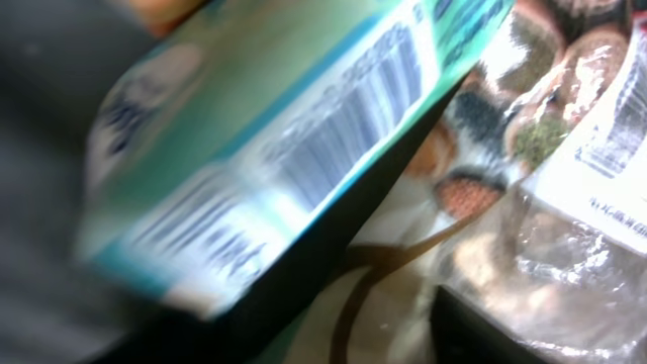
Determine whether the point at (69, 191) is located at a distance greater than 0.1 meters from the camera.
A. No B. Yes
A.
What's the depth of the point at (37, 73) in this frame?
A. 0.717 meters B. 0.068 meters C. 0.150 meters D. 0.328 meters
B.
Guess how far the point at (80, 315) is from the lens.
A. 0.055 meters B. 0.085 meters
B.
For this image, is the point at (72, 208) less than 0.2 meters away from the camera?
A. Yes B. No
A.
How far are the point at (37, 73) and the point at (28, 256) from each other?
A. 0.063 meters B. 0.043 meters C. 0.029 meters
B.
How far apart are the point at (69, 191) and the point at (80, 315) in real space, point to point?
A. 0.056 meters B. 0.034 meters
B.
